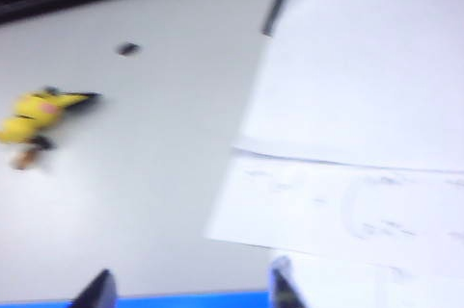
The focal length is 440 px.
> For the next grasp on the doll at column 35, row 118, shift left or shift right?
left
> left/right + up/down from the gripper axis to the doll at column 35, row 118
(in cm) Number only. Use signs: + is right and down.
[-14.4, 10.1]
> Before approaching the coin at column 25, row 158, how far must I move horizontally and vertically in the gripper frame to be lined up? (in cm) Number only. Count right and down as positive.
[-14.8, 12.3]
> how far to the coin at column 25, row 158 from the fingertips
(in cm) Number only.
27.2
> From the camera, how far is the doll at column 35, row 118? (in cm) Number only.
33.2
